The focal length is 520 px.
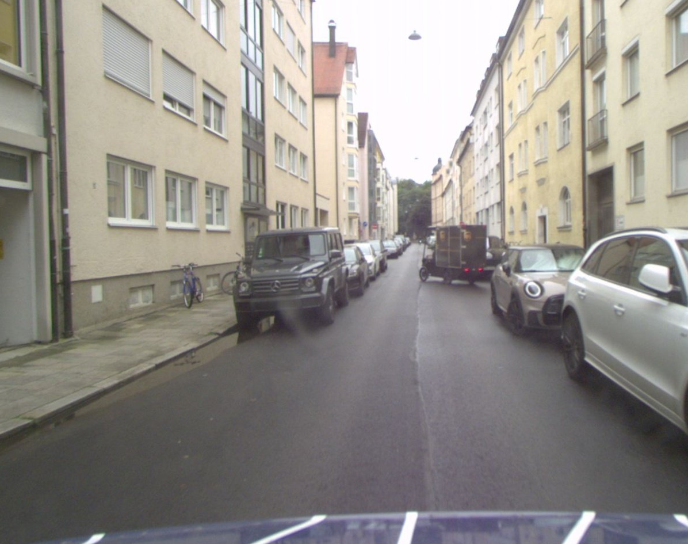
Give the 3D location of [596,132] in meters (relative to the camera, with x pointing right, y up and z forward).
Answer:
(8.37, 4.59, 16.05)

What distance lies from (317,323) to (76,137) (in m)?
5.21

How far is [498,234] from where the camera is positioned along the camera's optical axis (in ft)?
123

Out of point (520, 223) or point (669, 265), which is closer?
point (669, 265)

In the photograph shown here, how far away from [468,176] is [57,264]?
56.0 meters

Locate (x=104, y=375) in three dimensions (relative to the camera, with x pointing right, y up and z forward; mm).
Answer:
(-3091, -1357, 7536)

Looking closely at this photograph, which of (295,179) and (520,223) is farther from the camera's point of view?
(520,223)

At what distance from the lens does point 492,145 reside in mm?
39306

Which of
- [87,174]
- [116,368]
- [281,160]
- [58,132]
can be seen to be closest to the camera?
[116,368]

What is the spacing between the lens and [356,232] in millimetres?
48367

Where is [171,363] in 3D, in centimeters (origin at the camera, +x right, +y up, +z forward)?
(-245, -133, 820)

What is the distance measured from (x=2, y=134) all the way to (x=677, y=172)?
12791 mm

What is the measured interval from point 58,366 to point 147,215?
4655 millimetres

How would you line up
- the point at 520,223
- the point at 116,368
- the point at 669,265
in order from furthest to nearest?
the point at 520,223, the point at 116,368, the point at 669,265

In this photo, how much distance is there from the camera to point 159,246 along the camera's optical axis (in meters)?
12.3

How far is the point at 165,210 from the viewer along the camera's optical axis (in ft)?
41.4

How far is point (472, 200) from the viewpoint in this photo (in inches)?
2215

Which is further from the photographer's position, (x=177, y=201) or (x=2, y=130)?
(x=177, y=201)

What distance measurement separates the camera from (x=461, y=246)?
645 inches

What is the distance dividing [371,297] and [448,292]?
7.82 feet

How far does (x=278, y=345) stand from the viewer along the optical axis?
30.4 ft

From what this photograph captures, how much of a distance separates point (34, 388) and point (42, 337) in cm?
177

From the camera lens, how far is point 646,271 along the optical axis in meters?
4.11
